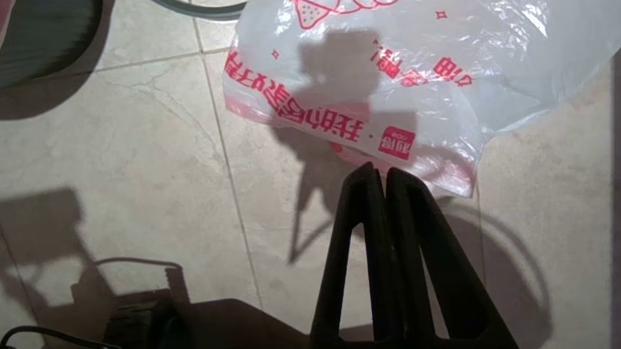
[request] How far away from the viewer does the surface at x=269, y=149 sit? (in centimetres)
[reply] The surface at x=269, y=149 sits about 63.8 cm away.
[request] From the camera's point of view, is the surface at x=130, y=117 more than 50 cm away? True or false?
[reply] True
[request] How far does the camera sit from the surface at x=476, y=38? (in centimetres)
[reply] It's 47.4 cm away.
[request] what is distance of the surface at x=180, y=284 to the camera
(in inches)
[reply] Roughly 27.1 in.
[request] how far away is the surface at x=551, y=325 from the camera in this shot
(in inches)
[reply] The depth is 26.8 in.
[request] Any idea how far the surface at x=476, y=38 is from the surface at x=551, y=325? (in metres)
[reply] 0.439 m
